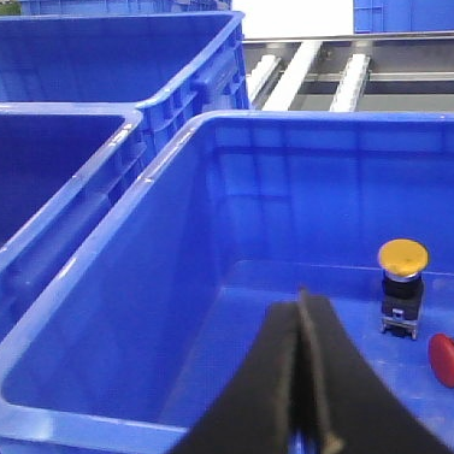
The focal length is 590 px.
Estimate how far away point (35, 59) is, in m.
0.909
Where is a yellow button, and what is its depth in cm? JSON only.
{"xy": [402, 258], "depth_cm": 45.9}
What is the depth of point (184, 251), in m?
0.479
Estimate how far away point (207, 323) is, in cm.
52.3
